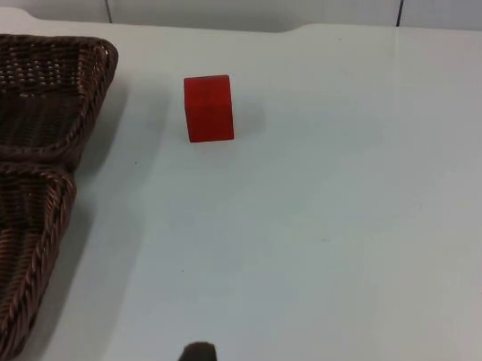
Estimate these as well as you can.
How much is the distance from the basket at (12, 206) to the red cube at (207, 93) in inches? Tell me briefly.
Somewhere around 8.6 in.
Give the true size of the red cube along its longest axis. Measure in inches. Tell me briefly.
My estimate is 2.6 in.
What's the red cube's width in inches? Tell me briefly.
Around 1.8 in across.
